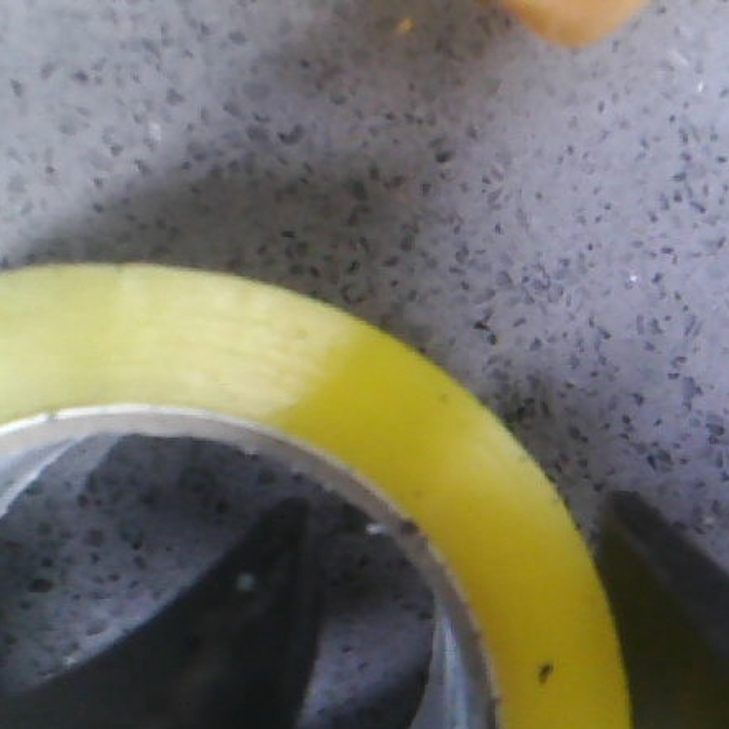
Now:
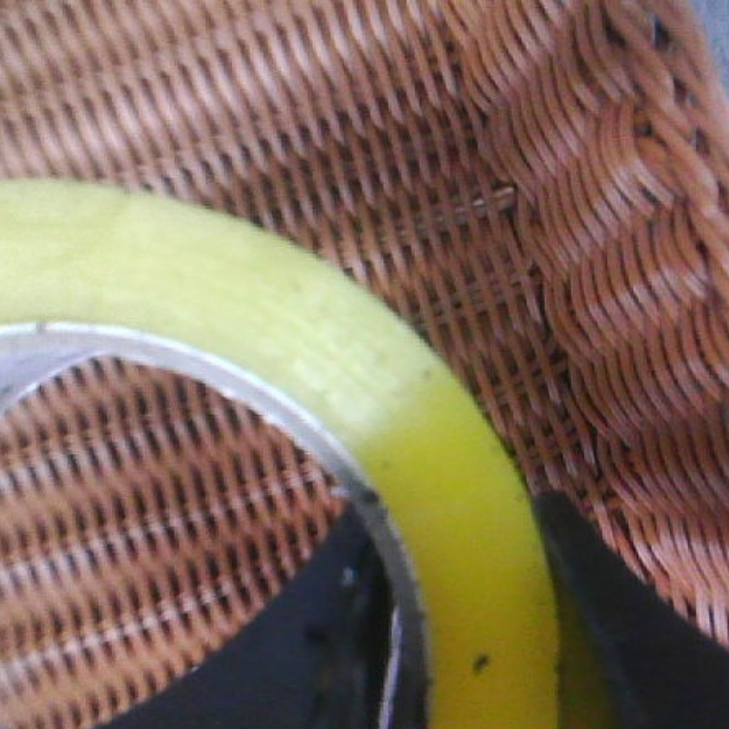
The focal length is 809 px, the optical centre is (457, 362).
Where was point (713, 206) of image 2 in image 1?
out of view
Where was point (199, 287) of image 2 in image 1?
moved
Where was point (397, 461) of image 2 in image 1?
moved
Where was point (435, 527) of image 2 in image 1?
moved
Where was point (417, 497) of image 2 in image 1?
moved
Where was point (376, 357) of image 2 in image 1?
moved
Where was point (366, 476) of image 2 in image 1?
moved
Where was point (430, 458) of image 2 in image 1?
moved
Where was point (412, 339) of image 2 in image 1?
moved
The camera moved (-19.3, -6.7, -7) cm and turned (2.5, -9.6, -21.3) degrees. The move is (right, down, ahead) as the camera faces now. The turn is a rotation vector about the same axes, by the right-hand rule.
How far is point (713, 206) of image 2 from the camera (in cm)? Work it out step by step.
Same point in image 1: out of view, so can't triangulate
Depth by eye ≈ 15.0 cm
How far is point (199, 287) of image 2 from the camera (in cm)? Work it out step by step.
Same point in image 1: it moved, so can't triangulate
Depth by eye ≈ 8.5 cm
